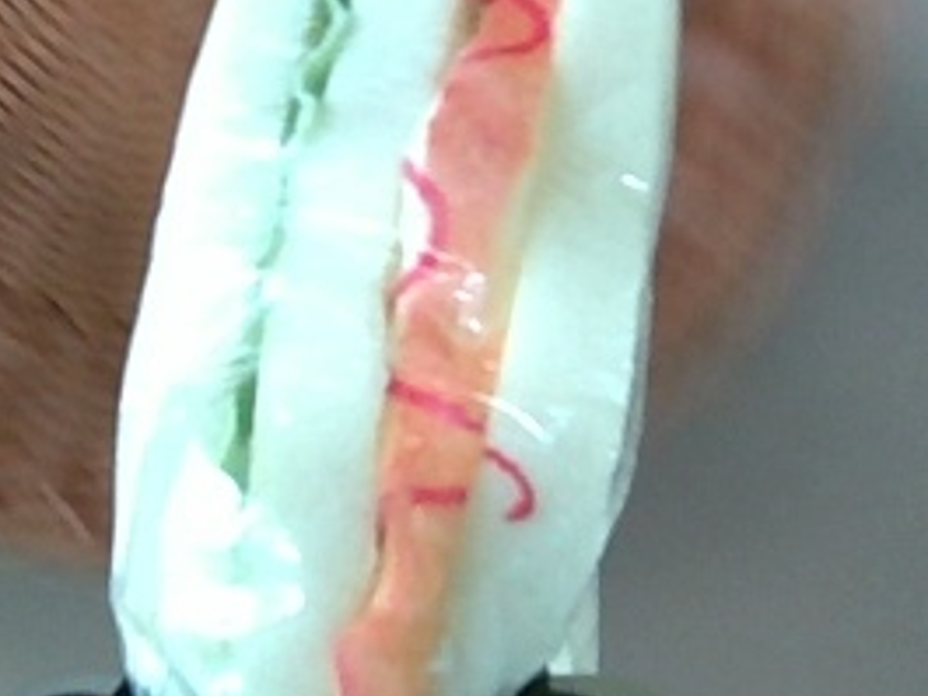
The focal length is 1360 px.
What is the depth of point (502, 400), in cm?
12.0
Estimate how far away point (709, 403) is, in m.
0.33
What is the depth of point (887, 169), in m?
0.31
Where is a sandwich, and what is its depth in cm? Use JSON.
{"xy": [383, 372], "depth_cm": 12.2}
